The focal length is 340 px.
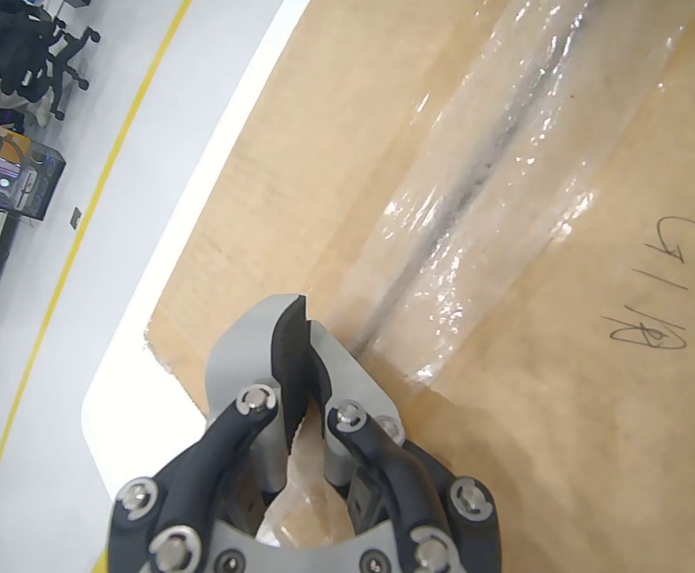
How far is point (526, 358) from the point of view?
10.1 centimetres

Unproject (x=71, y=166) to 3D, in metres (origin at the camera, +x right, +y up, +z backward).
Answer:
(-1.847, 0.826, -2.130)

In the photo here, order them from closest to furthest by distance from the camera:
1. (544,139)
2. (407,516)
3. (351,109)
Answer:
(407,516)
(544,139)
(351,109)

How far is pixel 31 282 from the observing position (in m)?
2.14

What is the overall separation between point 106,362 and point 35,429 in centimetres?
216.3

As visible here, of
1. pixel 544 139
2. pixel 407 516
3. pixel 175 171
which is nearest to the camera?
pixel 407 516

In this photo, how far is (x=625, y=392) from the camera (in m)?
0.09

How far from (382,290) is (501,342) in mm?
42

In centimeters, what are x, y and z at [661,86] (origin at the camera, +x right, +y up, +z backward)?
(8.6, 5.5, -10.0)

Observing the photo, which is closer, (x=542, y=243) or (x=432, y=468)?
(x=432, y=468)

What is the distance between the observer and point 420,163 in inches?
5.12

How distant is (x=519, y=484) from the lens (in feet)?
0.31

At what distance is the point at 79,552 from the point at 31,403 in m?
1.03

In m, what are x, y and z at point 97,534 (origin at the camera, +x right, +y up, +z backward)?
(-1.182, -1.174, -1.330)

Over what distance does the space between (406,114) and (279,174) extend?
6.1 centimetres

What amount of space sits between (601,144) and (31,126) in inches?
155.00

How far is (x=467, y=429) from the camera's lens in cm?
10.4

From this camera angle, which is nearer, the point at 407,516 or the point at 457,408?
the point at 407,516

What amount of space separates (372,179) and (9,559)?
11.020ft

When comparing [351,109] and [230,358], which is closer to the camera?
[230,358]

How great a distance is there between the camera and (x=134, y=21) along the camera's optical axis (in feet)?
6.85

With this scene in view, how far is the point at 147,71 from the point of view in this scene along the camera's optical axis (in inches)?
73.04

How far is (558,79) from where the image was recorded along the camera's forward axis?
0.371 feet
